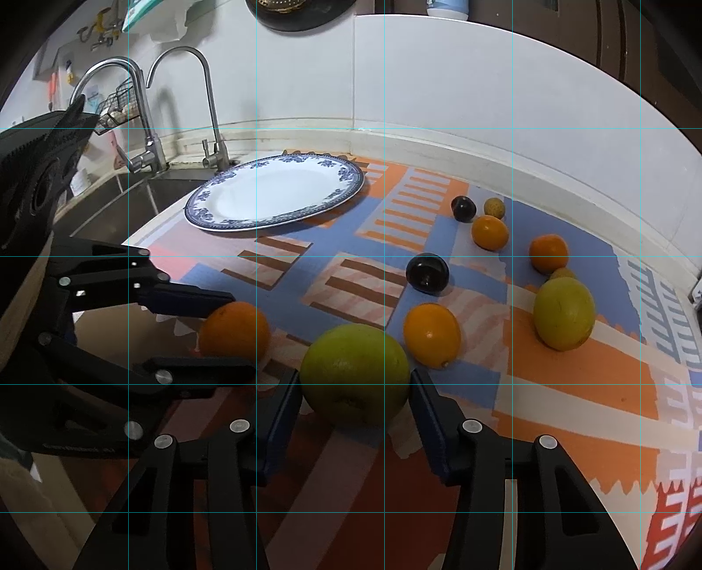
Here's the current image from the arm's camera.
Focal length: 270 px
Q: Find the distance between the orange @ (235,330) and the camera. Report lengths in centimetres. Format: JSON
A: {"value_cm": 12.8}
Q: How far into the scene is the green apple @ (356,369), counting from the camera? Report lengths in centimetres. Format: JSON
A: {"value_cm": 10.0}
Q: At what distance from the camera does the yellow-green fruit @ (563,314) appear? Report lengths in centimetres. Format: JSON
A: {"value_cm": 13.2}
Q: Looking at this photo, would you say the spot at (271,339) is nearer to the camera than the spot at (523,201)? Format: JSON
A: {"value": true}
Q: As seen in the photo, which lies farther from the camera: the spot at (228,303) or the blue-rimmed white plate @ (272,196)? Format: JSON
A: {"value": "blue-rimmed white plate @ (272,196)"}
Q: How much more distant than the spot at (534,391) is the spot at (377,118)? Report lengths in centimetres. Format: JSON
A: {"value_cm": 21.1}
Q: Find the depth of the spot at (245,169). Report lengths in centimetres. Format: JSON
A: {"value_cm": 34.2}
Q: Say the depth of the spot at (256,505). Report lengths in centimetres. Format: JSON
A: {"value_cm": 9.6}
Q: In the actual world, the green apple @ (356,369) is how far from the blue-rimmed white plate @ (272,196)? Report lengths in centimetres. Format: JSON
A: {"value_cm": 25.8}
